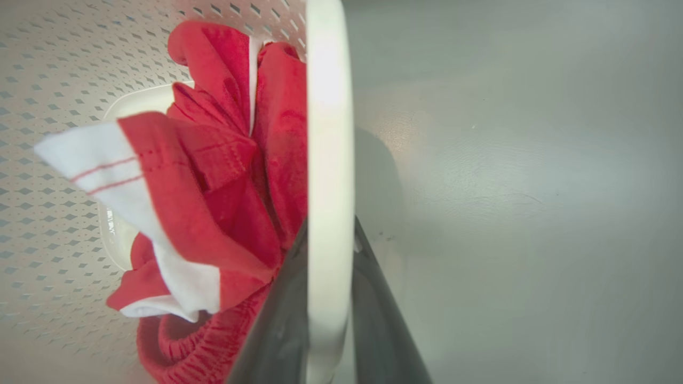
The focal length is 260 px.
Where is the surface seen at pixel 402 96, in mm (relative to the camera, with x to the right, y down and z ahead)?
(43, -64, 176)

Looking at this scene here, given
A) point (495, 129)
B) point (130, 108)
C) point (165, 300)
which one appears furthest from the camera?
point (130, 108)

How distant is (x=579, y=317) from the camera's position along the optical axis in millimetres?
162

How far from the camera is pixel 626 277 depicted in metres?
0.15

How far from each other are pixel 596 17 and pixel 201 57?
0.24 meters

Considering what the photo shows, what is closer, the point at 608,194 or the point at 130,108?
the point at 608,194

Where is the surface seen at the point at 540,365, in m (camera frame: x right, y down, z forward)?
(0.135, 0.117, 0.167)

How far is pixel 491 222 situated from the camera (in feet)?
0.56

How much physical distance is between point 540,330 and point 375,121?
17.7 centimetres

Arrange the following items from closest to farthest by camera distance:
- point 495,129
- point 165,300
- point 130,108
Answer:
point 165,300
point 495,129
point 130,108

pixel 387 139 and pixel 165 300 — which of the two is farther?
pixel 387 139

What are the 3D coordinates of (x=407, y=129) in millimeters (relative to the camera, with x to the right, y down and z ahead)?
(46, -41, 177)

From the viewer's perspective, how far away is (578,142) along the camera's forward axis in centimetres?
15.7

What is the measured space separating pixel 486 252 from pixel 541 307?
1.99 inches

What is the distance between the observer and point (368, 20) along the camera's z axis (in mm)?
177

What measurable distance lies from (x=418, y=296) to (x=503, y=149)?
4.49 inches

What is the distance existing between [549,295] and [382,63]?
0.19 meters

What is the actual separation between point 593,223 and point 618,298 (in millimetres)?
53

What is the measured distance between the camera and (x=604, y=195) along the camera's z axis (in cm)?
15.5

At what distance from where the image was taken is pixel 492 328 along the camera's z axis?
0.565 feet

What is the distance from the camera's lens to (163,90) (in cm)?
21.3

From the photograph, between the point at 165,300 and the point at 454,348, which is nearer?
the point at 165,300

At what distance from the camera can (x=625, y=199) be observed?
15.3 cm
